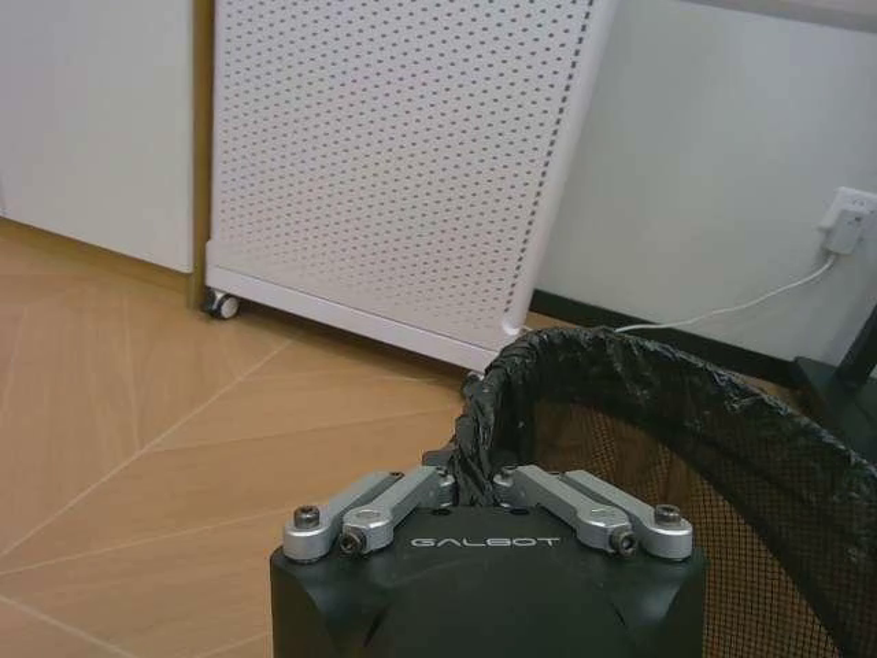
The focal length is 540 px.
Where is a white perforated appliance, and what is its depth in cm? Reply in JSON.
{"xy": [393, 137], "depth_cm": 77.7}
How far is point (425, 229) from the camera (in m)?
0.815
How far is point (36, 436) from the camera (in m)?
0.640
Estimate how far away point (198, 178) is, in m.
0.884
